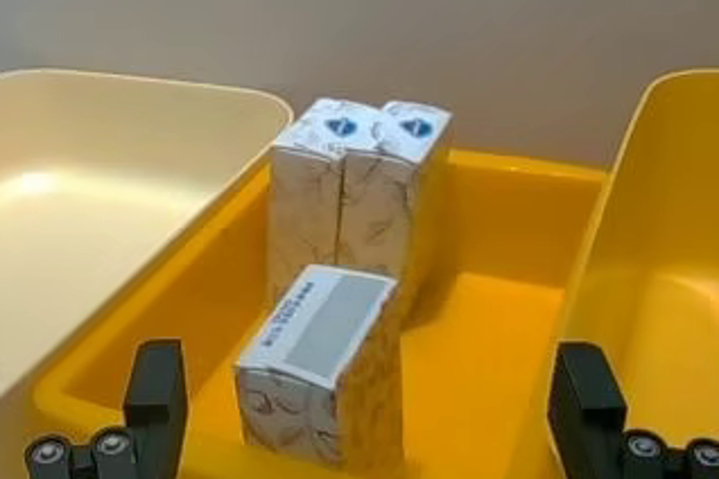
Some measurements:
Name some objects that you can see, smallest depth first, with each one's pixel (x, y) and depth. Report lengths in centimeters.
small white box: [394, 188]; 40.5 cm
small white box: [306, 159]; 41.1 cm

